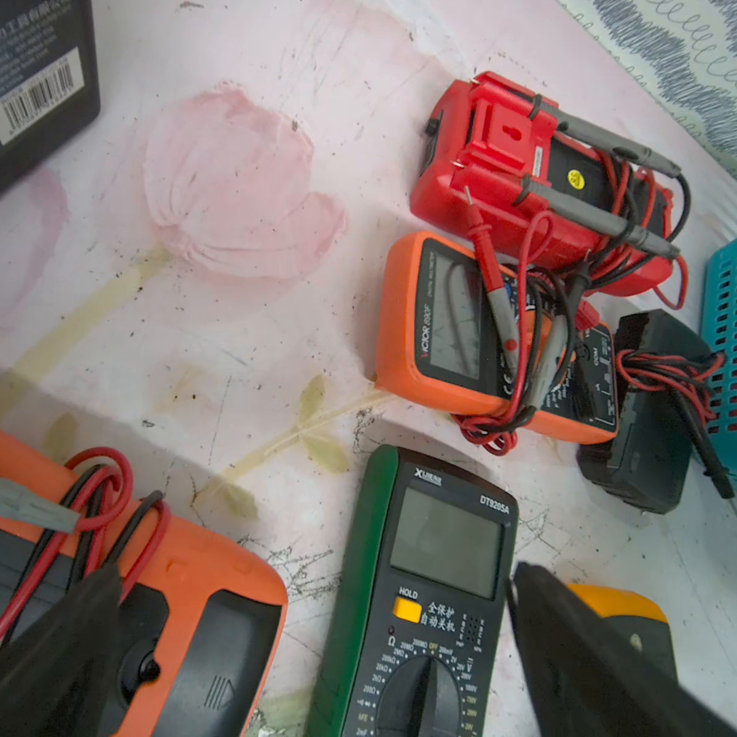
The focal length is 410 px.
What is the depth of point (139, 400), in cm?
19.0
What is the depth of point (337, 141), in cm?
25.8
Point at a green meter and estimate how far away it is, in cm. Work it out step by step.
Location: (430, 546)
Edge pixels: (339, 589), (500, 624)
Size in pixels = sqrt((500 - 339)^2 + (624 - 589)^2) = 165 px
Physical size ≈ 8.3 cm
Depth = focal length * physical size / size in pixels = 410 * 8.3 / 165 = 20.6 cm
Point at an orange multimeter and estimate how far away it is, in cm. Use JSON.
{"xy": [438, 354], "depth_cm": 20.0}
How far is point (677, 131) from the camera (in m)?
0.416
